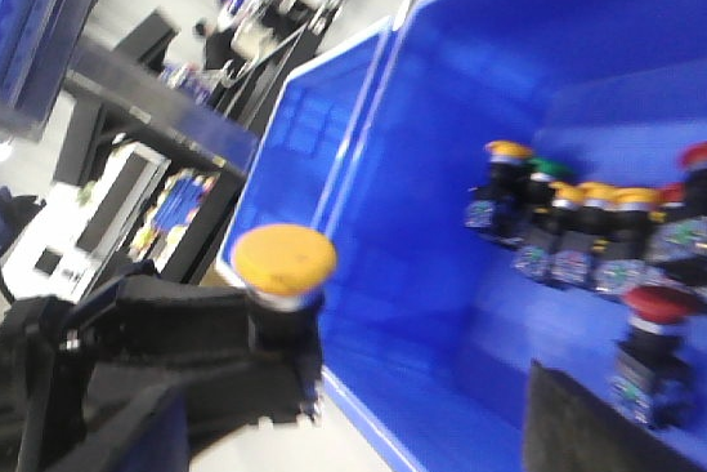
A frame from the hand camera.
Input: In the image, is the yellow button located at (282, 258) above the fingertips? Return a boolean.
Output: true
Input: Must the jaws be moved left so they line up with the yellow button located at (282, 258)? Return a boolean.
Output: true
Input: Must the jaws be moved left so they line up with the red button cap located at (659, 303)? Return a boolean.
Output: false
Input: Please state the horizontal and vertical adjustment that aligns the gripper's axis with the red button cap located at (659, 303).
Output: right 6.5 inches; down 3.0 inches
